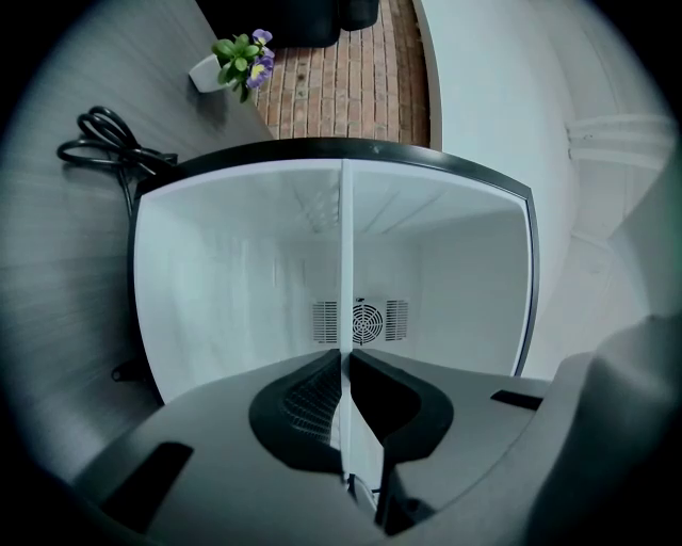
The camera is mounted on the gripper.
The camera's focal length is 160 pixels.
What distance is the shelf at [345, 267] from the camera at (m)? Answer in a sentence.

The depth at the shelf at [345, 267] is 0.100 metres.

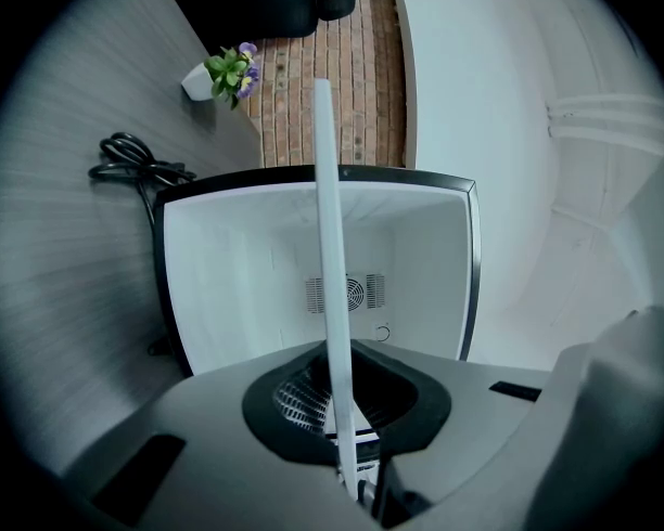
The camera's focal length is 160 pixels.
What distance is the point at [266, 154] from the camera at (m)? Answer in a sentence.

The depth at the point at [266, 154] is 0.609 metres.

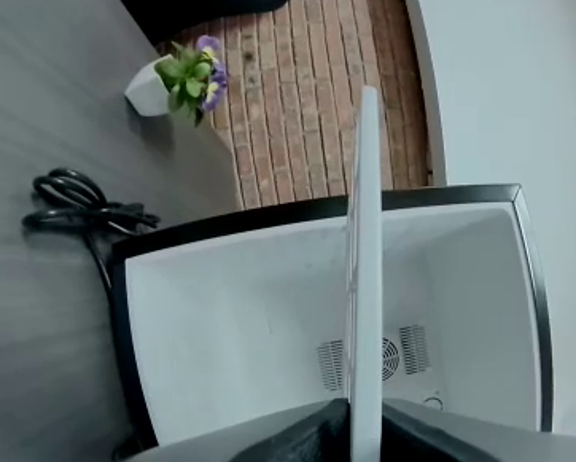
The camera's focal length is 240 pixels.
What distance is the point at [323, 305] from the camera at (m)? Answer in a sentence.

The depth at the point at [323, 305] is 0.386 metres.

